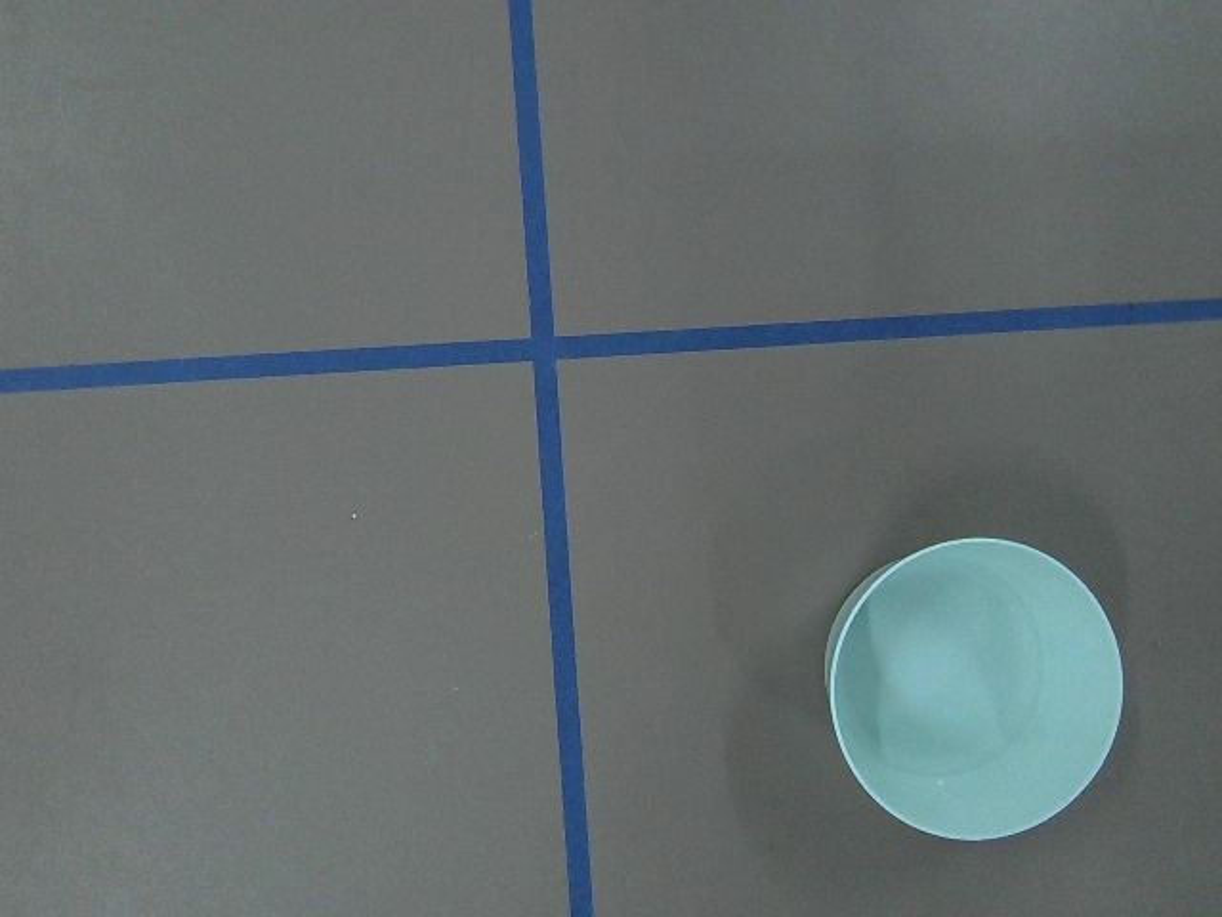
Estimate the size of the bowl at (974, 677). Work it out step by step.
Real size ≈ 12.1 cm
Edge pixels: (929, 547), (1023, 829)
Apparent size = sqrt((1023 - 929)^2 + (829 - 547)^2) = 297 px
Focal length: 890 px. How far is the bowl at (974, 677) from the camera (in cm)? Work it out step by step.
Depth = focal length * real size / apparent size = 890 * 12.1 / 297 = 36.3 cm
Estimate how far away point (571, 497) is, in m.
0.389
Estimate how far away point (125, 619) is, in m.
0.379
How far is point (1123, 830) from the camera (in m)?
0.404
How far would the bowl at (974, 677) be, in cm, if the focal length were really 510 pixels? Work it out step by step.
Depth = focal length * real size / apparent size = 510 * 12.1 / 297 = 20.8 cm
